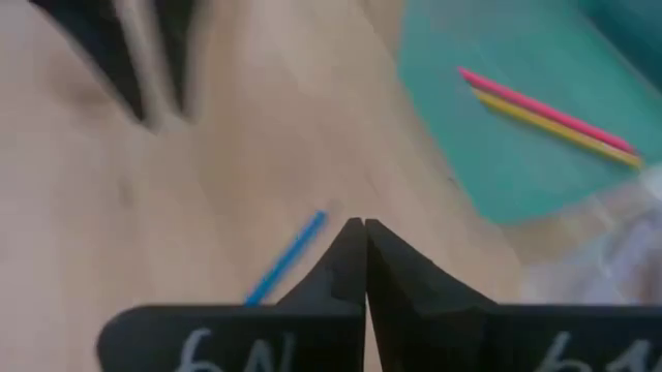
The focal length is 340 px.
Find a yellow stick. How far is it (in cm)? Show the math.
Location: (551, 126)
Endpoints: (473, 93), (642, 164)
Apparent span = √((642 - 473)² + (164 - 93)²) = 183 px
True span ≈ 15.6 cm
Distance from the camera = focal length × true span / apparent span = 340 × 15.6 / 183 = 29.0 cm
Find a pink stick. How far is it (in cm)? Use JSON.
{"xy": [543, 107], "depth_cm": 29.3}
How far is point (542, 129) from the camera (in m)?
0.291
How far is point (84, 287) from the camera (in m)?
0.200
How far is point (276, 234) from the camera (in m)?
0.228
